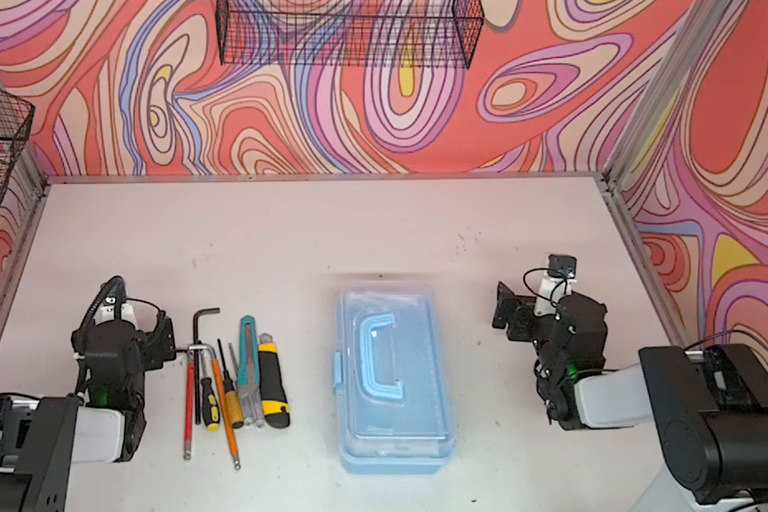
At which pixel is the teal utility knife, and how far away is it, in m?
(249, 340), 0.984 m
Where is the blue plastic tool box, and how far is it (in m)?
(392, 389), 0.811 m
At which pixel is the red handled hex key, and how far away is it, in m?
(189, 380), 0.939 m
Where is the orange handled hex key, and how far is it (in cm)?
(212, 358), 97.2 cm
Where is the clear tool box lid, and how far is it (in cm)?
(391, 381), 81.5 cm
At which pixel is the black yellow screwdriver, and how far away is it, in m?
(210, 406), 0.900 m
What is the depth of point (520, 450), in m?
0.881
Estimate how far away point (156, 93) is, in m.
1.131
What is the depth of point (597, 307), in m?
0.773
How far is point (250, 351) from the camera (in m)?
0.964
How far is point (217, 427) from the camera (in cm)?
89.4
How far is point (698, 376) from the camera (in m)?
0.529
